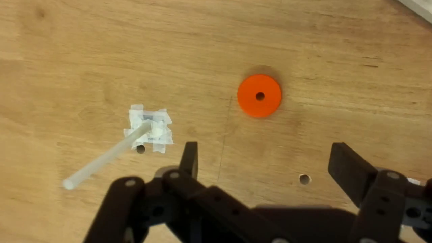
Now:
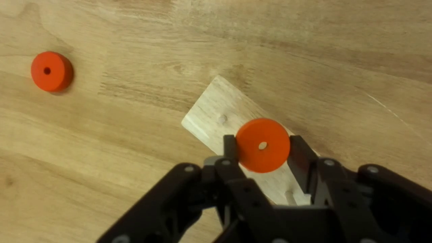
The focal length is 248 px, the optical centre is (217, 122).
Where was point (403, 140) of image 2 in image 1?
out of view
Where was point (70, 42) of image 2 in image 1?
out of view
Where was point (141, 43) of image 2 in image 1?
out of view
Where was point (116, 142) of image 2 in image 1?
out of view
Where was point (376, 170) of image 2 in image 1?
on the gripper
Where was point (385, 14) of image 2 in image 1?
out of view
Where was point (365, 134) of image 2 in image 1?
out of view
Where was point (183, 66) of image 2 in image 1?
out of view
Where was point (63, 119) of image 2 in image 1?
out of view
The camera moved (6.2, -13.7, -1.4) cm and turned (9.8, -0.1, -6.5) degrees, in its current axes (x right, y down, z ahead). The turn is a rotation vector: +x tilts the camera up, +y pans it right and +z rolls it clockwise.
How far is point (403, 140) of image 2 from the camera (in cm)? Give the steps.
Match in image 1: out of view, so can't triangulate
Depth ≈ 19.9 cm
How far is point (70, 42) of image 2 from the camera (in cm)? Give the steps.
Match in image 1: out of view, so can't triangulate
Depth ≈ 23.5 cm
